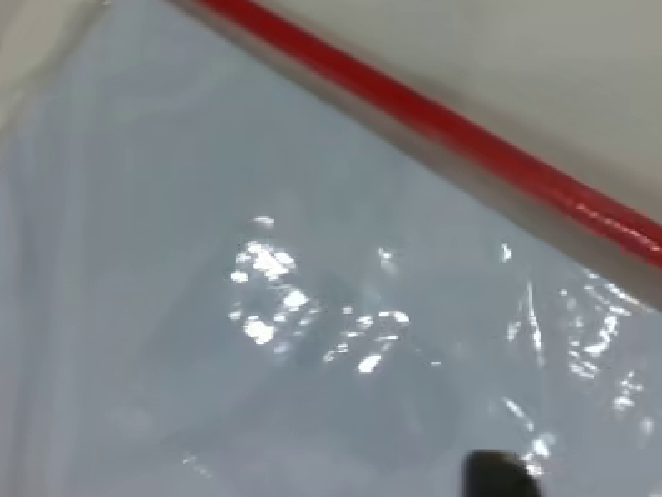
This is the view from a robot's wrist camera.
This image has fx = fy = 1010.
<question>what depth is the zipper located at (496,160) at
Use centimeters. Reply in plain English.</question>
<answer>The distance between the lens and the zipper located at (496,160) is 27 cm.</answer>
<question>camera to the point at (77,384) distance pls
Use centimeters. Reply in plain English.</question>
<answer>The range from the camera to the point at (77,384) is 30 cm.</answer>
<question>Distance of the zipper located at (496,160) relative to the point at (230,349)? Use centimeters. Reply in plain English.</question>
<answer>The zipper located at (496,160) lies at a distance from the point at (230,349) of about 9 cm.</answer>
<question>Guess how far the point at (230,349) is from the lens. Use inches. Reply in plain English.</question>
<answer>Seen from the camera, the point at (230,349) lies at a depth of 11 in.</answer>
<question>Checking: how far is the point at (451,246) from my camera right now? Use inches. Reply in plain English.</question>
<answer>In camera coordinates, the point at (451,246) has a depth of 10 in.</answer>
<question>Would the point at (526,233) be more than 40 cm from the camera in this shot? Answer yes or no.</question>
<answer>no</answer>
